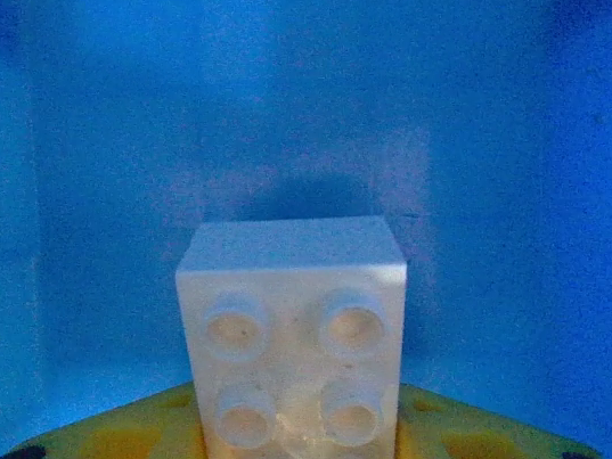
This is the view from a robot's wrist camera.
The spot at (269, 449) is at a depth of seven centimetres.
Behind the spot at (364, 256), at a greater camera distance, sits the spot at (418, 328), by four centimetres.
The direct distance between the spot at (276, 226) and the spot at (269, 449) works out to four centimetres.
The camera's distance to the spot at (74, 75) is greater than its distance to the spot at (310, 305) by four centimetres.
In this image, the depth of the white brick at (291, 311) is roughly six centimetres.
